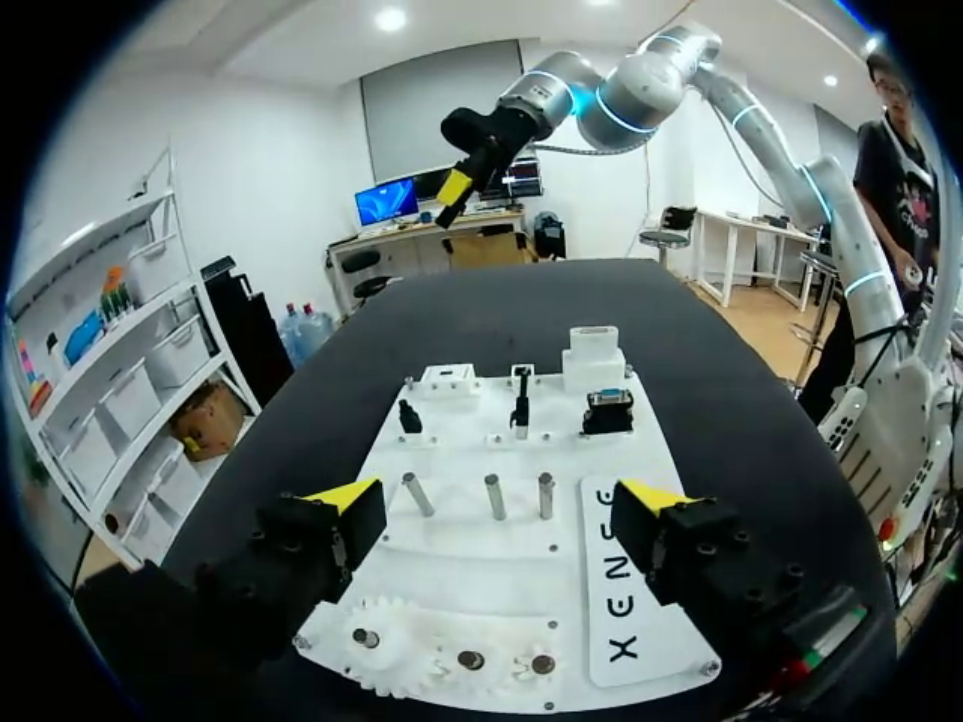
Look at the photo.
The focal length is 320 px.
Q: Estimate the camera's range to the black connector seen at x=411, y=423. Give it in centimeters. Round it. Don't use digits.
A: Twenty-five centimetres
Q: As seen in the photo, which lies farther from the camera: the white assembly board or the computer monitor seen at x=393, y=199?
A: The computer monitor
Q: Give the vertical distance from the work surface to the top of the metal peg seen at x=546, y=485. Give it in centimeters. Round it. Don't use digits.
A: Five centimetres
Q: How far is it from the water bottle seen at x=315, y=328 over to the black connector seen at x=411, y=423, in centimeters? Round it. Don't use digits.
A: One hundred seventy-nine centimetres
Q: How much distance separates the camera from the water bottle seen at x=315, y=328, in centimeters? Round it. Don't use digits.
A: One hundred sixty-nine centimetres
